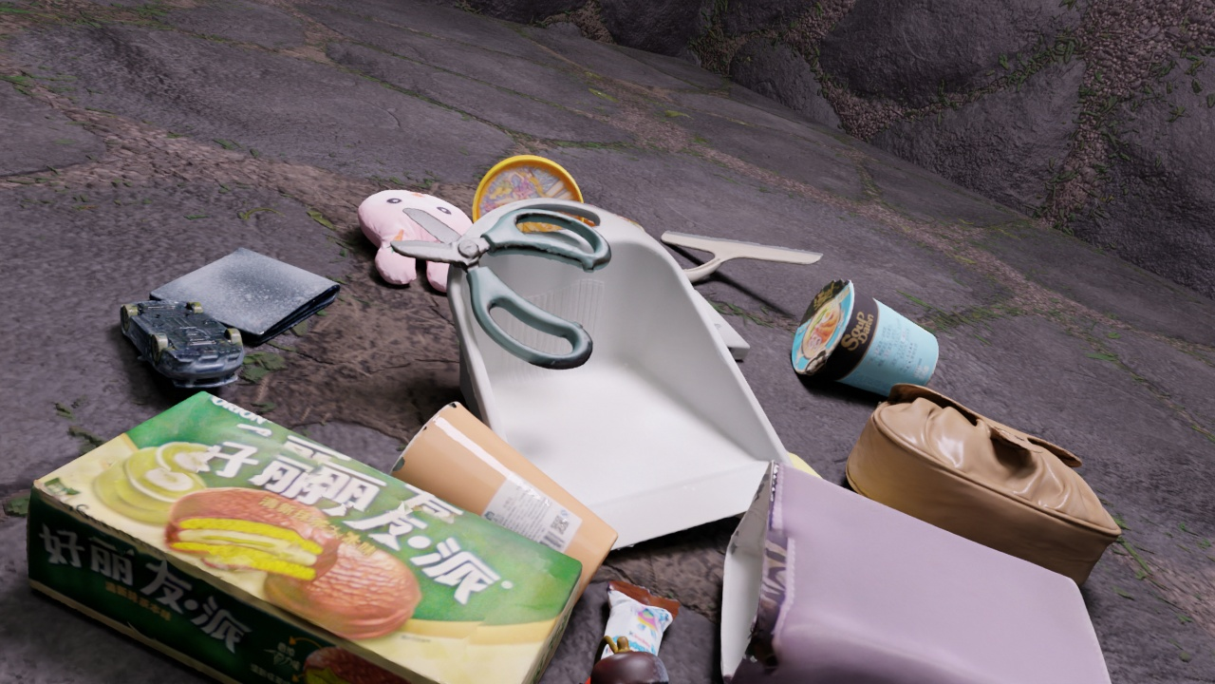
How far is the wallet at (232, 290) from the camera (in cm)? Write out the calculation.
Opposite edges: (150, 297), (338, 284)
Actual span ≈ 15.2 cm
Apparent span = √((338 − 150)² + (297 − 284)²) = 188 px
Focal length ≈ 870 px
Depth = focal length × actual span / apparent span = 870 × 15.2 / 188 = 70.3 cm
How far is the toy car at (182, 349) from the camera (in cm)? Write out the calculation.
Opposite edges: (123, 334), (241, 334)
Actual span ≈ 8.1 cm
Apparent span = 241 − 123 = 118 px
Depth = focal length × actual span / apparent span = 870 × 8.1 / 118 = 59.7 cm
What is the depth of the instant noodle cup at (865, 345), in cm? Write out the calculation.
Opposite edges: (800, 323), (938, 358)
Actual span ≈ 15.0 cm
Apparent span = √((938 − 800)² + (358 − 323)²) = 142 px
Depth = focal length × actual span / apparent span = 870 × 15.0 / 142 = 91.9 cm
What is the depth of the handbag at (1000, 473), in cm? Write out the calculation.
Opposite edges: (865, 424), (1118, 537)
Actual span ≈ 22.7 cm
Apparent span = √((1118 − 865)² + (537 − 424)²) = 277 px
Depth = focal length × actual span / apparent span = 870 × 22.7 / 277 = 71.3 cm
